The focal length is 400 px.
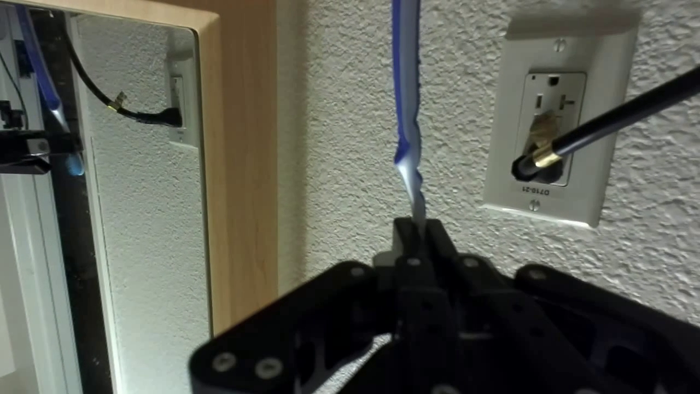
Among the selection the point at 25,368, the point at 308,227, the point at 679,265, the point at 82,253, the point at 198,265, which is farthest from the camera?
the point at 25,368

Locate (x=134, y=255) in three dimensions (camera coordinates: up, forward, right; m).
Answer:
(-0.100, 0.707, -0.379)

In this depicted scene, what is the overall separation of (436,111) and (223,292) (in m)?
0.225

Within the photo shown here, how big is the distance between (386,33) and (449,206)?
136 mm

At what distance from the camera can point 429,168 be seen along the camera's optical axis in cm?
29.6

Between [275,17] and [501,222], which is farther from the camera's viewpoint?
[275,17]

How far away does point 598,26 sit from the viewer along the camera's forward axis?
0.707ft

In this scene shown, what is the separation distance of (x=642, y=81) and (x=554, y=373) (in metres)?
0.203

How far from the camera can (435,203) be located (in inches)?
11.76

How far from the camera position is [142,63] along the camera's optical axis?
557 mm

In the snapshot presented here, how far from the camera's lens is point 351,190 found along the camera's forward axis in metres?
0.350

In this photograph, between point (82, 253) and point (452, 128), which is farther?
point (82, 253)

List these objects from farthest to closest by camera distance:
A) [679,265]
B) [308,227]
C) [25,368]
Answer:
[25,368] > [308,227] > [679,265]

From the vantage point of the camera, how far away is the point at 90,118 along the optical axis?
745 mm

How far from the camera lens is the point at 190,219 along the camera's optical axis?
549 millimetres

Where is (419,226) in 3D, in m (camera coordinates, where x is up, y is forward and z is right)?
(-0.011, 0.163, 0.028)

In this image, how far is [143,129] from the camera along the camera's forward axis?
1.966 feet

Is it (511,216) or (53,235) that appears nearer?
(511,216)

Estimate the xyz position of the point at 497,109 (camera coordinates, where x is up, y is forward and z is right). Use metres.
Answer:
(0.057, 0.255, 0.094)

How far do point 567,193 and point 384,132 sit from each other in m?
0.138

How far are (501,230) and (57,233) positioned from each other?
5.922 feet

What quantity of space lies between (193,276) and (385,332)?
0.508 meters

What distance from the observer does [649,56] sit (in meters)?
0.207
